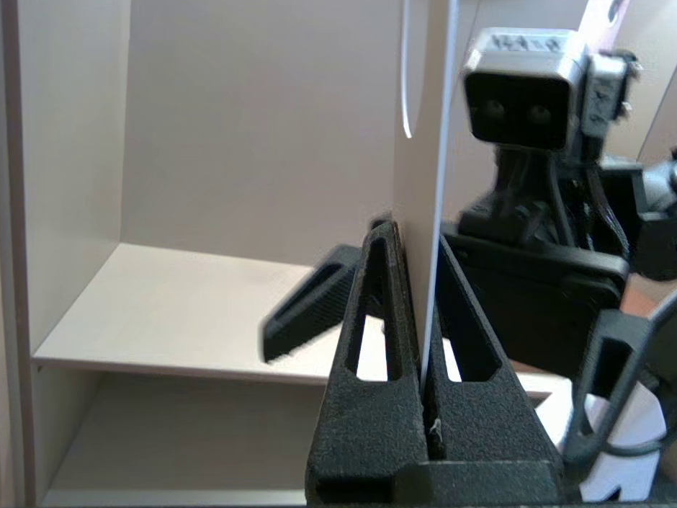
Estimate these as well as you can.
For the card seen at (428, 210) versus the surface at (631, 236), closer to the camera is the card seen at (428, 210).
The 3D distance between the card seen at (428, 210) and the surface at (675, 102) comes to 1520 mm.
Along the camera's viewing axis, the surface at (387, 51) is 1141 mm out.
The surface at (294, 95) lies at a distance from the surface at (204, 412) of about 804 mm.
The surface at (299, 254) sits 1313 mm from the camera.
